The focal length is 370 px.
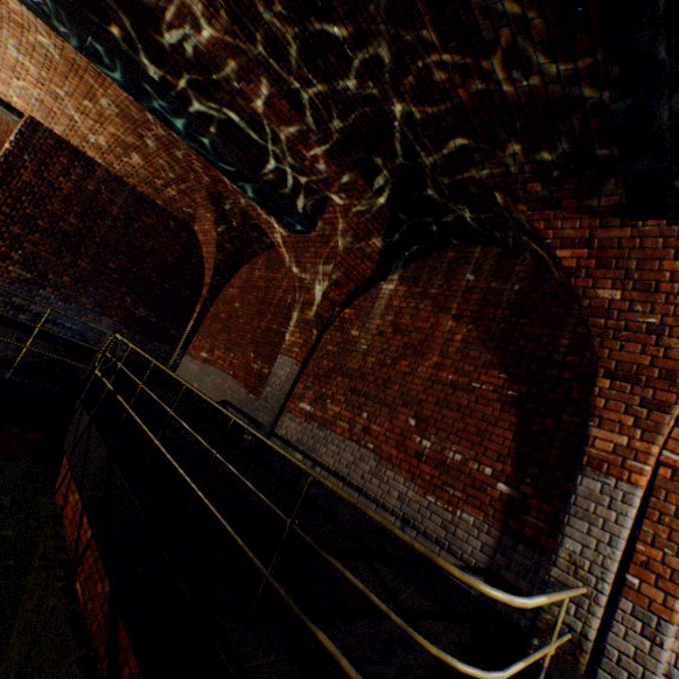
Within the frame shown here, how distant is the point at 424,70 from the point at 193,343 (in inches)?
339

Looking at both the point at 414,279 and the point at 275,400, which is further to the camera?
the point at 275,400

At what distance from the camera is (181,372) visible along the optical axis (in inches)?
385

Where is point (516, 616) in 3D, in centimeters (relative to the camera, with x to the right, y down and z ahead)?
(164, 258, 343)

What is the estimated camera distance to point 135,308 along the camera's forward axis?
30.4ft

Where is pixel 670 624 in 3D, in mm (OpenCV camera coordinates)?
(2479, 2143, 2772)

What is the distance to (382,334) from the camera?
5.93 metres

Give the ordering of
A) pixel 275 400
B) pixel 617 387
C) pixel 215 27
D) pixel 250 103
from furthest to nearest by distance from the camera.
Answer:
pixel 275 400 > pixel 250 103 > pixel 215 27 > pixel 617 387

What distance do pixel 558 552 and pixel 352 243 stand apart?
4.72 meters

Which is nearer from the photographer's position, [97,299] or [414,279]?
[414,279]

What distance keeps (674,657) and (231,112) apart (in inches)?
267

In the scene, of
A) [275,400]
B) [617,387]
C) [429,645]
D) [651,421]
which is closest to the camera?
[429,645]

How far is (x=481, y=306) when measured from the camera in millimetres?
5016

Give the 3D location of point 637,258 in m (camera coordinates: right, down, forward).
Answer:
(2.62, -0.70, 3.28)

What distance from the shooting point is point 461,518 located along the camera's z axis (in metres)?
4.07

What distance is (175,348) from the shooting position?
10085 mm

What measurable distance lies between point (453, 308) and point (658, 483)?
292cm

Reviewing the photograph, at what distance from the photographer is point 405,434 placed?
4931 millimetres

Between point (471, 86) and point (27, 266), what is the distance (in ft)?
29.2

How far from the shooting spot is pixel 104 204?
8467mm

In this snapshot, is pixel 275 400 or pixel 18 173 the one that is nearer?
pixel 275 400

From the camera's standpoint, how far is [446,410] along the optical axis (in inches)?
186

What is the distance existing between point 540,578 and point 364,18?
5131mm
